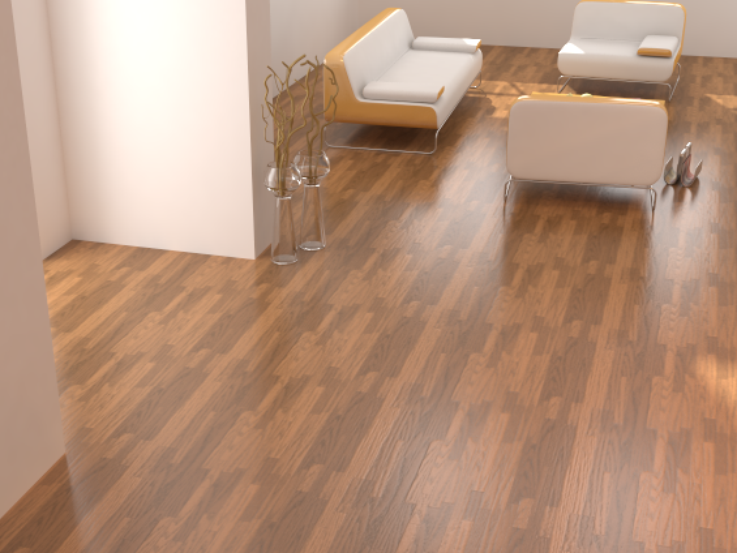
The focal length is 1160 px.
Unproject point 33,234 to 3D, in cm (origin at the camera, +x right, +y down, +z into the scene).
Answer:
(-119, -15, 406)

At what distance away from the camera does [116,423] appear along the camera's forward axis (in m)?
4.67

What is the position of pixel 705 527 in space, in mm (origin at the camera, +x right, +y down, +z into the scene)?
(1169, 875, 4050)

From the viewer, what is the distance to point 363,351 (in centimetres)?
529

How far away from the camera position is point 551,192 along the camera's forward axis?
24.3ft

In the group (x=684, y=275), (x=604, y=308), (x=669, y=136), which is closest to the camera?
(x=604, y=308)

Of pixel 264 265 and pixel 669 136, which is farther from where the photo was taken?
pixel 669 136

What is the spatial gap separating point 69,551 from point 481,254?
3.20 m

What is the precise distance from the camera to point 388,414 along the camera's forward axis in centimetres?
476

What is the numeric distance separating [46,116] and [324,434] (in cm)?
267

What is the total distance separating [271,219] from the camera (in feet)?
21.4

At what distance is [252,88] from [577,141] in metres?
2.06

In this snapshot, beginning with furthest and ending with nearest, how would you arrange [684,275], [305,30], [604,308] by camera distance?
1. [305,30]
2. [684,275]
3. [604,308]

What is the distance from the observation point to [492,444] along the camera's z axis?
179 inches

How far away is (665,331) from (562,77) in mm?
5180

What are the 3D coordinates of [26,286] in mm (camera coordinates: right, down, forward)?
(-1213, 34, 4057)

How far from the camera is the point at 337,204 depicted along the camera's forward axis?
7174 millimetres

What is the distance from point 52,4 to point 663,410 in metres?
3.71

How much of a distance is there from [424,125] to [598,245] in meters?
2.00

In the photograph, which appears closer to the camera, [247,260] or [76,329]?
[76,329]

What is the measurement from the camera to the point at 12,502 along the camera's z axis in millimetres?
4108

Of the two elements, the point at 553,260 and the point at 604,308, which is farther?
the point at 553,260

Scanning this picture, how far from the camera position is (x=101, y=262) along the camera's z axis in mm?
6269
